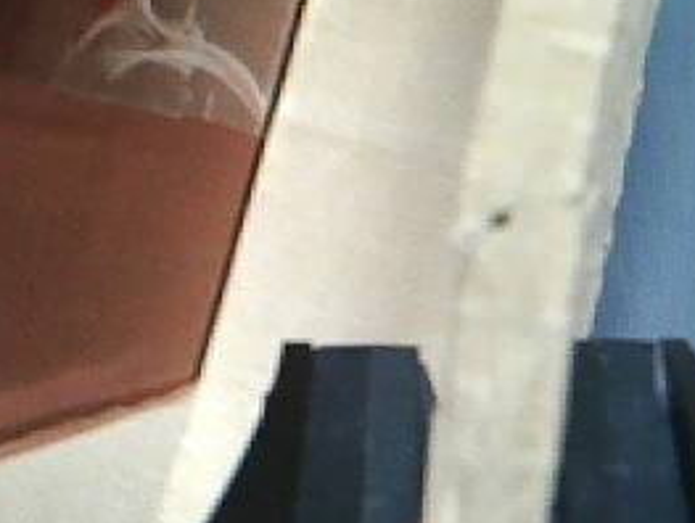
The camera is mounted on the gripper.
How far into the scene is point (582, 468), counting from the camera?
About 94 mm
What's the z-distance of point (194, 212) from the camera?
About 244 mm
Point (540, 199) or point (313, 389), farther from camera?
Point (313, 389)
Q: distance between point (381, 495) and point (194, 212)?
About 155 mm
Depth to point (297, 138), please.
About 271 mm
